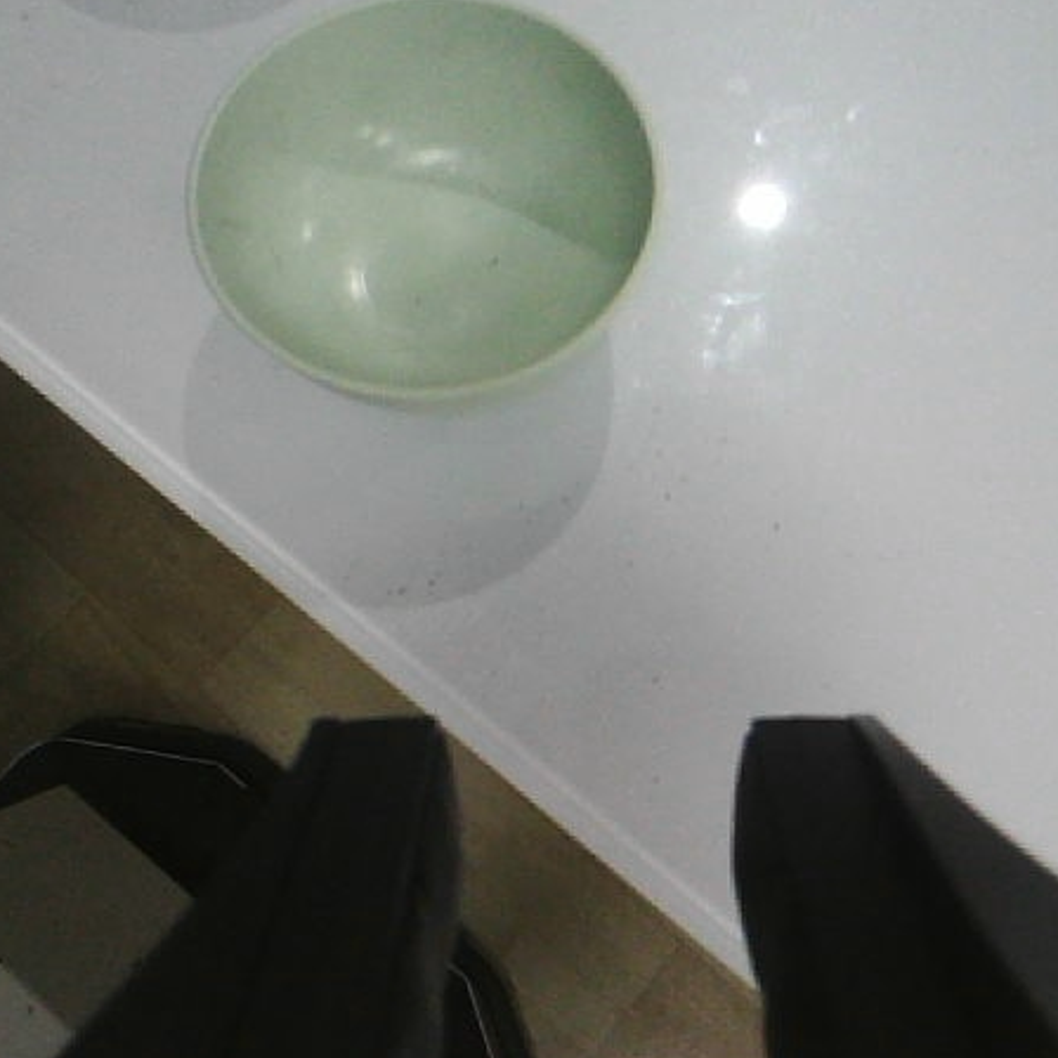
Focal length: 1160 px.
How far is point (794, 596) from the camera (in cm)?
35.4
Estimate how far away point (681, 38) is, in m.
0.417
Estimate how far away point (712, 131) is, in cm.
40.5
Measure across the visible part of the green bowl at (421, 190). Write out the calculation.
Real span: about 13.1 cm
Edge pixels: (199, 262), (644, 134)
Apparent span = sqrt((644 - 199)^2 + (262 - 134)^2) = 463 px
